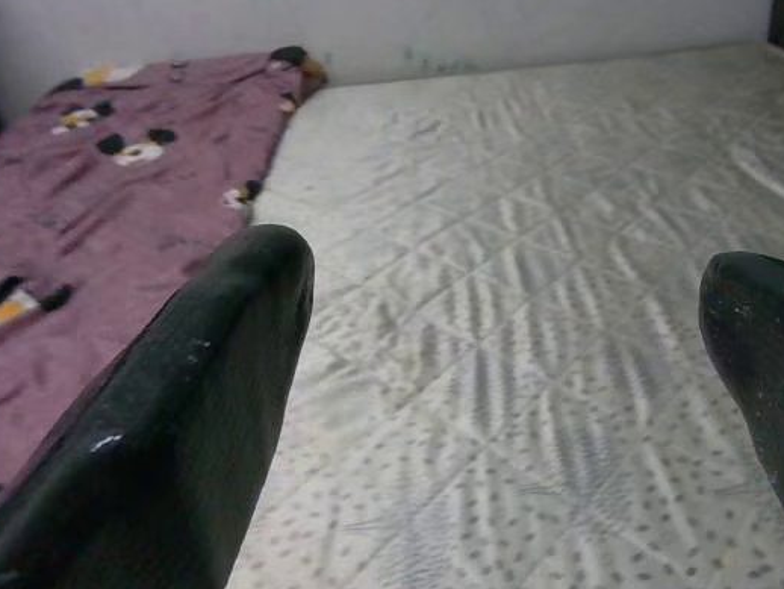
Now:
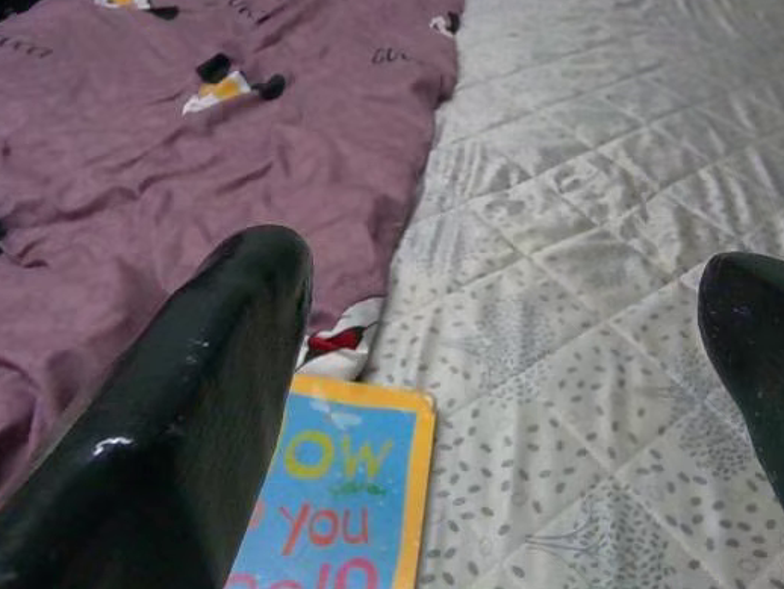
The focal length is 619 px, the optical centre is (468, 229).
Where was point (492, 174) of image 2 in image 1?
hidden
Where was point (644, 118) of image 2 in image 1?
[412, 243]
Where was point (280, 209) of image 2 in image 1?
[29, 426]
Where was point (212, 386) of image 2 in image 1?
on the gripper
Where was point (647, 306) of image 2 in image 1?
[373, 437]
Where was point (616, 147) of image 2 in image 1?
[381, 279]
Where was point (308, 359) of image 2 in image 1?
hidden
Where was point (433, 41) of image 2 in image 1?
[220, 216]
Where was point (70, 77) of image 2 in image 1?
out of view
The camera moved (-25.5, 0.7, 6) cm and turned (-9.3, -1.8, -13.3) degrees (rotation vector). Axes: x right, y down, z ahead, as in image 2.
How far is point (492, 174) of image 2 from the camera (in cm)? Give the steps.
Same point in image 1: hidden, so can't triangulate
Depth by eye ~ 66.2 cm
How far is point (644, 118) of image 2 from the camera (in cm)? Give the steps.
Same point in image 1: (412, 243)
Lens distortion: small
Corrected for the turn = (412, 243) rotated by (9.3, 1.8, 13.3) degrees = (441, 132)
Parallax in x = 441 - 644 = -203 px
Pixels from centre = 441 - 468 = -27 px
Depth = (focal length * move right - pixels from centre * move ahead) / parallax = (619 * (-25.5) - (-27) * 6) / (-203) = (-15784.5 - (-162)) / (-203) = -15622.5 / (-203) = 77.0 cm
